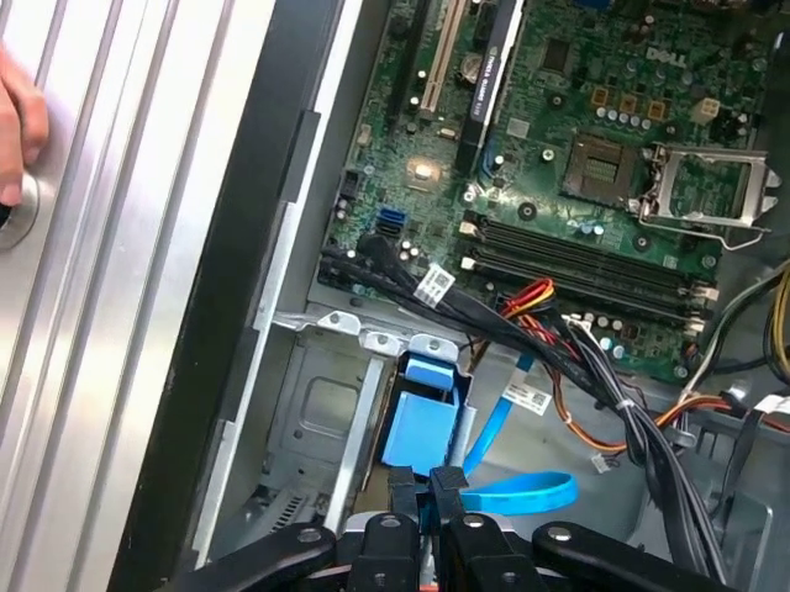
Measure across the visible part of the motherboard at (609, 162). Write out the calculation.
Physical size ~ 24.4 cm
Edges: (368, 92), (742, 202)
Size in the image = sqrt((742 - 368)**2 + (202 - 92)**2) = 390 px
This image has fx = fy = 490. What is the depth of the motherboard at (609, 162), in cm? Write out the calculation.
Depth = focal length * physical size / size in the image = 490 * 24.4 / 390 = 30.7 cm
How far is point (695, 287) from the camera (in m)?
0.292
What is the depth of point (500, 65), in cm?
24.7
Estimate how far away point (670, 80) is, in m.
0.313
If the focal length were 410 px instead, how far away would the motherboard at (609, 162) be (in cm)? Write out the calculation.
Depth = focal length * physical size / size in the image = 410 * 24.4 / 390 = 25.7 cm
